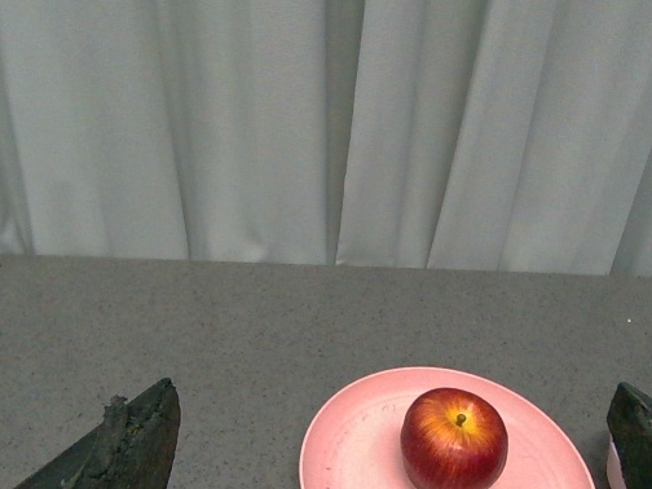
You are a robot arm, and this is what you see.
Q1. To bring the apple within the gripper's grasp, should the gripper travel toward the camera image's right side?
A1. Yes.

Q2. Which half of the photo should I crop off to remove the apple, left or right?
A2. Right.

